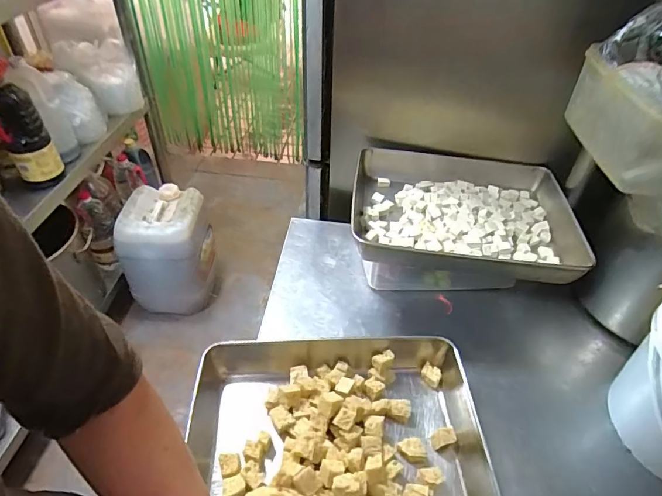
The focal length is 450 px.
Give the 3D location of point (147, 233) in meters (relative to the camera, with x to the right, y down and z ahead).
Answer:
(-0.546, -0.044, 1.333)

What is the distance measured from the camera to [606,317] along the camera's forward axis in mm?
730

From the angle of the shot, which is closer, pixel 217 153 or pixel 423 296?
pixel 423 296

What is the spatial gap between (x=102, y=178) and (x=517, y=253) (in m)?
1.358

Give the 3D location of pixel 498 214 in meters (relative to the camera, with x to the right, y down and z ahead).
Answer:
(0.278, -0.056, 0.741)

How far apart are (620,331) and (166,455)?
2.292 feet

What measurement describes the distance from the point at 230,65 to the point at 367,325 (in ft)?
7.478

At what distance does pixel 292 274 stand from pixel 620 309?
54.0 cm

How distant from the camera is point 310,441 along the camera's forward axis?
539 mm

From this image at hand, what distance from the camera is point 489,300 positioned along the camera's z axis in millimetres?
769

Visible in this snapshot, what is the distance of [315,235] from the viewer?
0.865m

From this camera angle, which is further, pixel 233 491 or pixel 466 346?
pixel 466 346

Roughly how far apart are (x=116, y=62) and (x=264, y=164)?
0.845 metres

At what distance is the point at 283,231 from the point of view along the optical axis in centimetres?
168.4

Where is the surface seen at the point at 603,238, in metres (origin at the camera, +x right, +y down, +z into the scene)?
(0.452, -0.015, 0.741)

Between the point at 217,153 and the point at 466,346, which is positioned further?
the point at 217,153

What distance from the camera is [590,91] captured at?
0.563 metres

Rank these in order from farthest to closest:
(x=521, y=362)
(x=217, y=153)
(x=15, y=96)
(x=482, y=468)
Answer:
(x=217, y=153) > (x=15, y=96) > (x=521, y=362) > (x=482, y=468)

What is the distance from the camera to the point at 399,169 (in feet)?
2.683

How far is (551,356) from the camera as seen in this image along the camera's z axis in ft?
2.304

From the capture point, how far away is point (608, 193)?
71.8cm

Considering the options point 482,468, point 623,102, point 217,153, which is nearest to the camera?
point 623,102

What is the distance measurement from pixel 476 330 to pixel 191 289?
99.3cm
